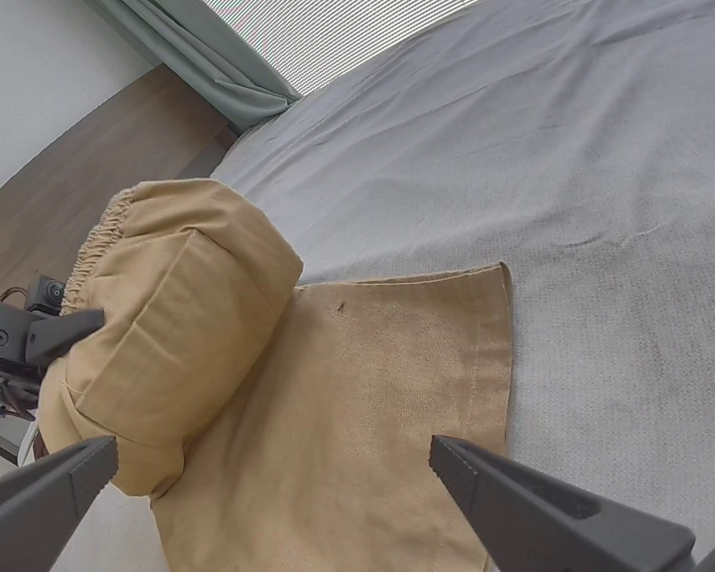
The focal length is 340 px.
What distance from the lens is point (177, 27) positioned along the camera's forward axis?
92.0cm

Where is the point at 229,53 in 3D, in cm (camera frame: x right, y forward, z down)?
(-43.3, 103.0, -86.9)

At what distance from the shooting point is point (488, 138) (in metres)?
0.334

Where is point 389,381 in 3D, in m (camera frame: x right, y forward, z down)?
(0.022, 0.224, 0.062)

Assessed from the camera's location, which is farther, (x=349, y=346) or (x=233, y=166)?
(x=233, y=166)

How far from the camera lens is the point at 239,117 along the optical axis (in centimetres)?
119.6

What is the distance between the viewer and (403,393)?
0.698 feet

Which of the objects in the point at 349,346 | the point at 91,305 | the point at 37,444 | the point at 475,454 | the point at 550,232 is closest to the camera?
the point at 475,454

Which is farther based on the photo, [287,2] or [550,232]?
[287,2]

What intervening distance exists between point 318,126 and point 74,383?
0.714 meters

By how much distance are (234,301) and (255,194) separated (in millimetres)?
486

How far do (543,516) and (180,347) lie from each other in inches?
7.03

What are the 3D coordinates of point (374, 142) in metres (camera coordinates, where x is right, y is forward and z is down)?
(0.031, 0.489, -0.213)

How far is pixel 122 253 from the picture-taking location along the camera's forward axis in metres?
0.167

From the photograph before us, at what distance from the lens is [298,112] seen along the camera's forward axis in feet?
3.291

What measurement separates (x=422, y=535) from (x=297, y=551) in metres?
0.072

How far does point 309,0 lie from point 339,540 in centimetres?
135.5

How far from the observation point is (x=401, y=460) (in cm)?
18.3

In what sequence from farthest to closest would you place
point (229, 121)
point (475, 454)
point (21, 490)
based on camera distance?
point (229, 121)
point (475, 454)
point (21, 490)

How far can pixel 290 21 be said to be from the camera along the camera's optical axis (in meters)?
0.995

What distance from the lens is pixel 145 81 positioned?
1.006 metres

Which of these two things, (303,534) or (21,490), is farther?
(303,534)

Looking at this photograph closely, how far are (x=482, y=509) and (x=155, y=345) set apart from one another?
164 mm
